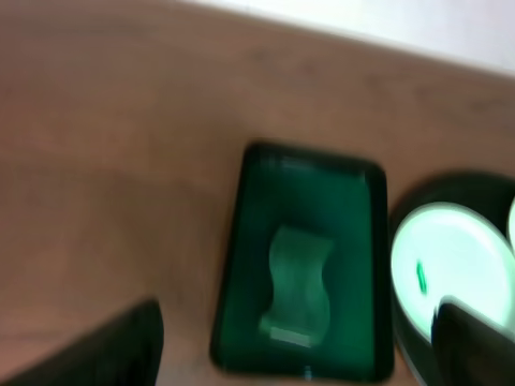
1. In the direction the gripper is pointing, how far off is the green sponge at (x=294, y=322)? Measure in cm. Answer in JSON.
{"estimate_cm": 19.2}
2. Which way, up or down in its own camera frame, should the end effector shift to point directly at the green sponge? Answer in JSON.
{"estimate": "down"}
